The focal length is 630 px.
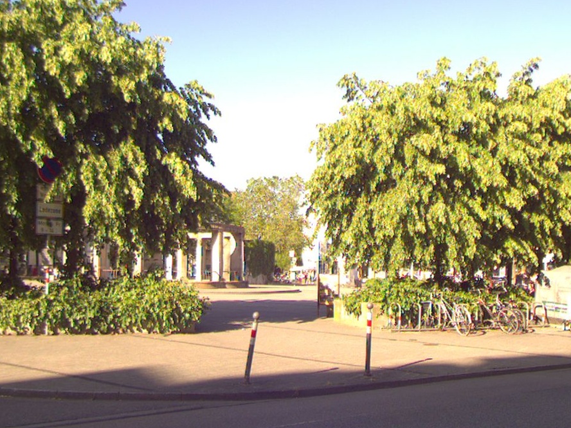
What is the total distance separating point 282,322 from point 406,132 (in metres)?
5.64

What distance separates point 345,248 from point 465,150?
3998 millimetres

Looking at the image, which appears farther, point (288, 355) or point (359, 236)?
point (359, 236)

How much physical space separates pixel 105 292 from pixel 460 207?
8.82 meters

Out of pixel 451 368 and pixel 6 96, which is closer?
pixel 451 368

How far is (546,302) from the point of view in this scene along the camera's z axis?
17520 mm

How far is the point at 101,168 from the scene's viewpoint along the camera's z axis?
1290 centimetres

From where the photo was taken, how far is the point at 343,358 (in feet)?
35.0

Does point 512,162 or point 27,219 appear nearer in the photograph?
point 27,219

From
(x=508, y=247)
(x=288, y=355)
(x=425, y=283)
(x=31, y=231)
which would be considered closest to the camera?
(x=288, y=355)

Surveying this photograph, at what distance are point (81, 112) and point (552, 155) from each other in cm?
1236

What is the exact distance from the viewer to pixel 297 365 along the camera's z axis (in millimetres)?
9937

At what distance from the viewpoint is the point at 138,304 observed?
542 inches

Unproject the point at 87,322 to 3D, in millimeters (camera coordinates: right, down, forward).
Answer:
(-4332, 2304, 13708)

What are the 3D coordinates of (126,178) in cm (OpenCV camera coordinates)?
(-327, -68, 1311)

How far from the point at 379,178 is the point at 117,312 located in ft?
26.4

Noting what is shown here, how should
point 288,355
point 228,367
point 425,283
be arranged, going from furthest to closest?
point 425,283 > point 288,355 > point 228,367

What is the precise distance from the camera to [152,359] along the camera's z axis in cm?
984

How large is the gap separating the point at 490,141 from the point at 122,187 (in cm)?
954

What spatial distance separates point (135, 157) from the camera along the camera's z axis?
43.5 ft

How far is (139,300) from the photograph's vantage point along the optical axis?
13.7 metres

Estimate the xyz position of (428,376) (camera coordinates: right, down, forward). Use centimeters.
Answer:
(219, 239, 956)

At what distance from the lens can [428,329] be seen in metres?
14.9
